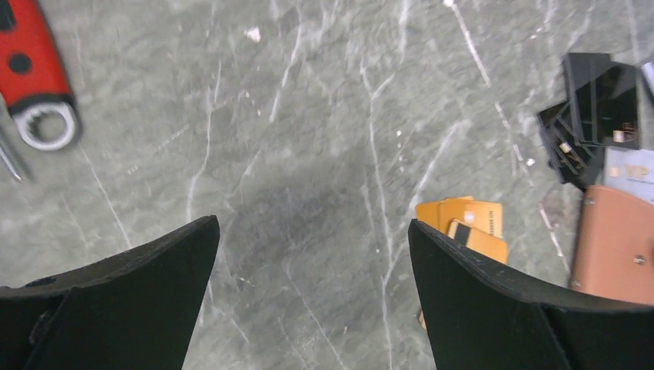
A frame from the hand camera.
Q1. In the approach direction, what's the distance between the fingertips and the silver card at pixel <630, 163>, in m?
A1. Still 0.140 metres.

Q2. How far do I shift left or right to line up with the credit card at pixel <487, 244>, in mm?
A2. That's 136 millimetres to the right.

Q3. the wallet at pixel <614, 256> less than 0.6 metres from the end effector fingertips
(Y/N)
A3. Y

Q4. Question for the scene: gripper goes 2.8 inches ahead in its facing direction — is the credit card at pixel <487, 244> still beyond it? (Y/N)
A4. N

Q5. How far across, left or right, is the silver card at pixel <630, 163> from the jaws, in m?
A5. Approximately 0.298 metres to the right.

